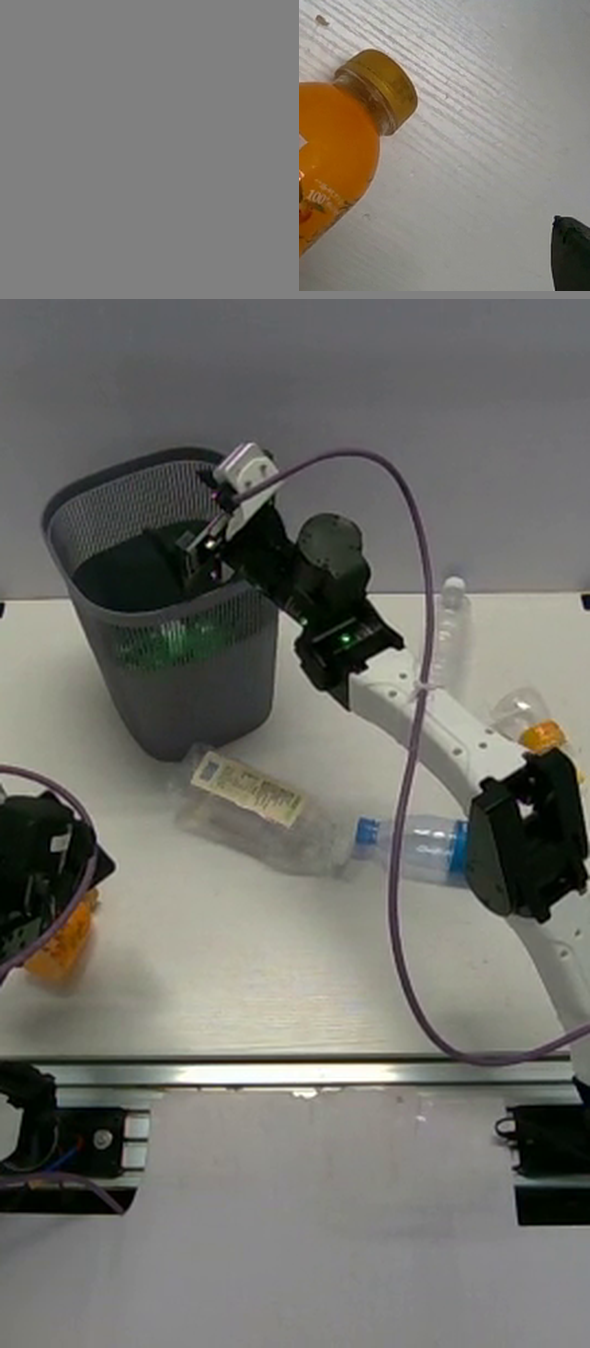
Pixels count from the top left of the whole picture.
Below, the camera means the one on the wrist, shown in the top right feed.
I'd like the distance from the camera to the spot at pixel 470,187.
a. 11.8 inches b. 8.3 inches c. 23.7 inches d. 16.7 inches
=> a
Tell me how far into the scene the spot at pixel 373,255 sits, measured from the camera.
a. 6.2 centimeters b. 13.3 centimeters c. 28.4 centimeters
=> c
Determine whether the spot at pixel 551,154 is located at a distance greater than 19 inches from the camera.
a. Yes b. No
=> b
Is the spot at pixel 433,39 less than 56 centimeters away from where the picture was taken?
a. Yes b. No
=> a
